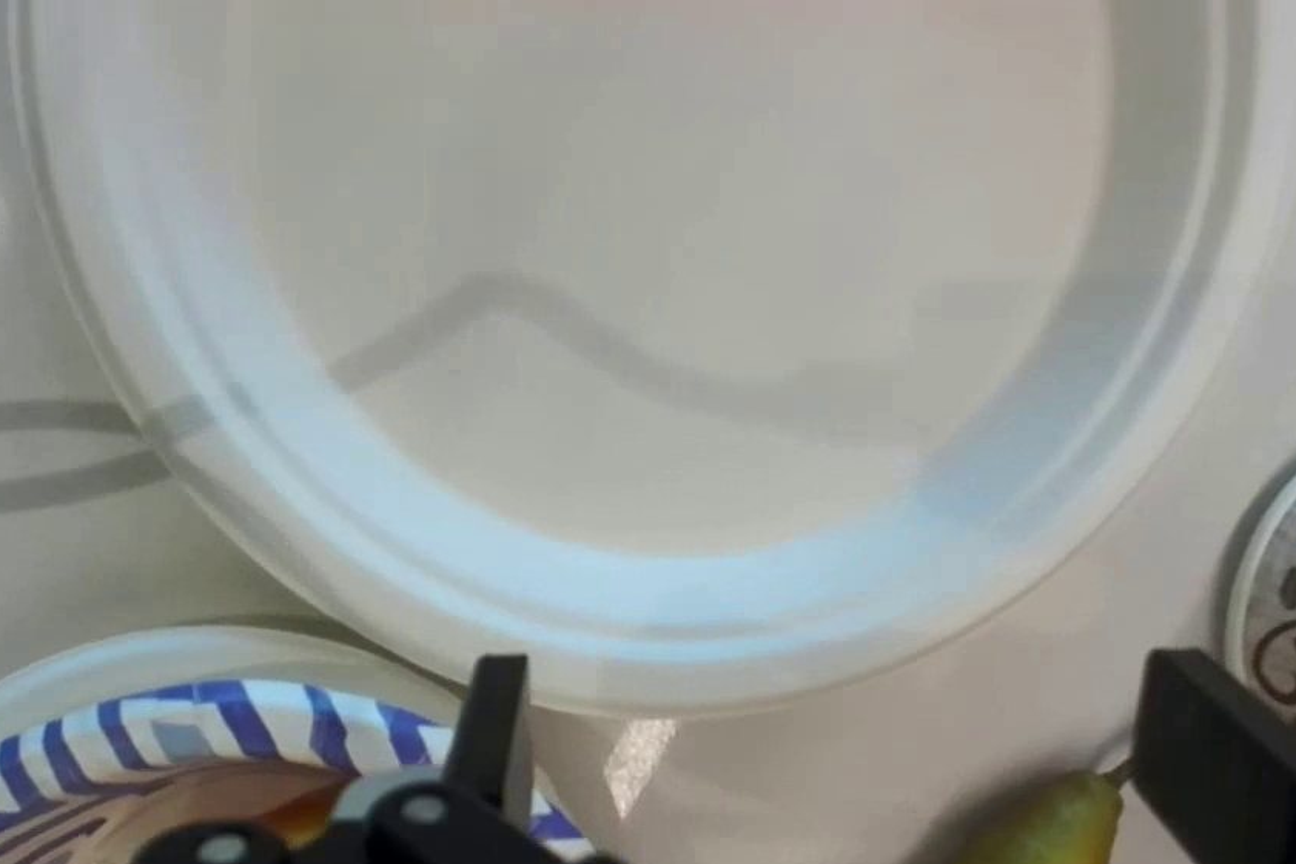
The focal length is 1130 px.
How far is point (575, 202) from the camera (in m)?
0.21
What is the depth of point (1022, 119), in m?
0.22
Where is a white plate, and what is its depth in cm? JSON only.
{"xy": [658, 321], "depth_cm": 21.8}
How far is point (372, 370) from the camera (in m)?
0.21
